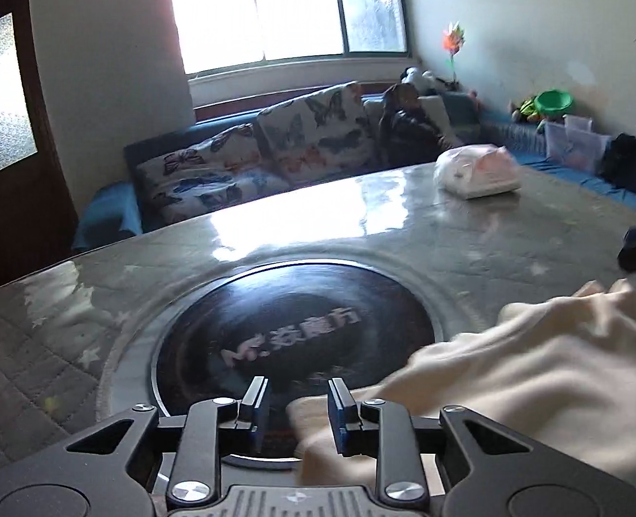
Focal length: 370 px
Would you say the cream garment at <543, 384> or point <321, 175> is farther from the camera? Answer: Point <321, 175>.
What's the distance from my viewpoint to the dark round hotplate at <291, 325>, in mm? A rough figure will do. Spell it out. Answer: Two hundred ninety-nine millimetres.
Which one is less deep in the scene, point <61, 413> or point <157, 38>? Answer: Point <61, 413>.
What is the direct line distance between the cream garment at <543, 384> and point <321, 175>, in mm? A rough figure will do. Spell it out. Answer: One thousand seven hundred eighty millimetres.
